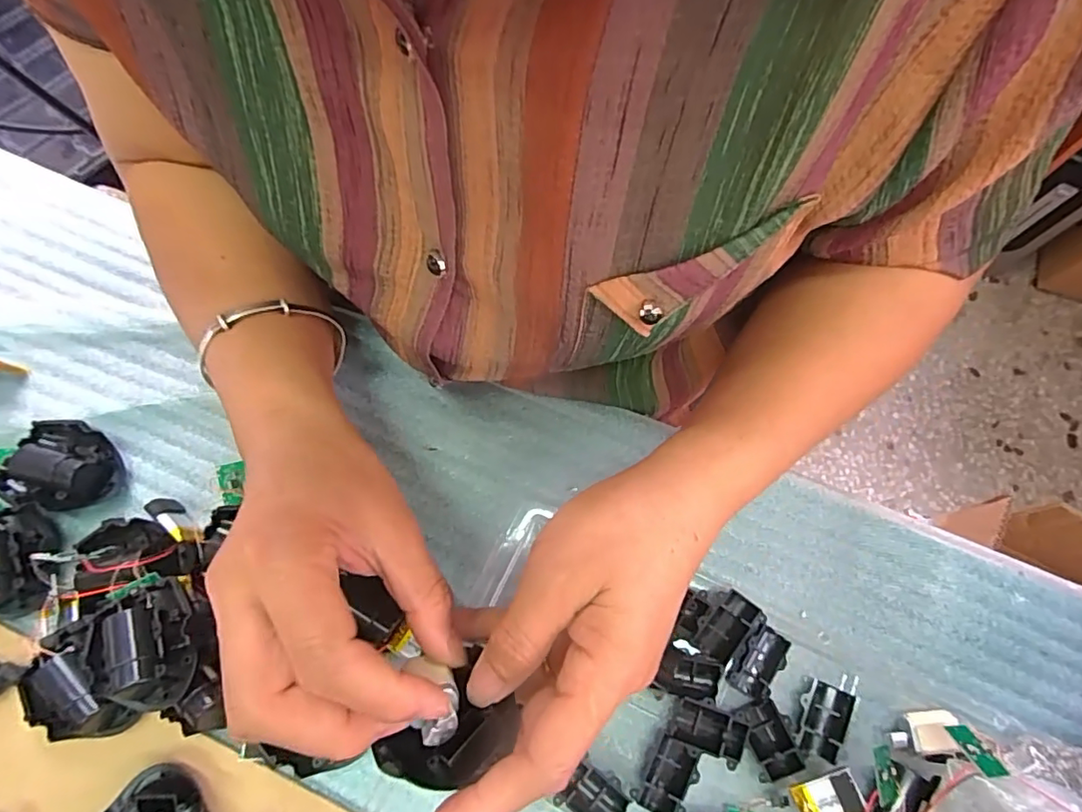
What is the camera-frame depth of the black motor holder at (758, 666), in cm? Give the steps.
Edges: (777, 632), (740, 692)
True size across the line of sight ~ 3.9 cm
Apparent size = sqrt((777 - 740)**2 + (692 - 632)**2) = 70 px
Focal length ~ 560 px
Distance from the camera = focal length * true size / apparent size = 560 * 3.9 / 70 = 31.2 cm
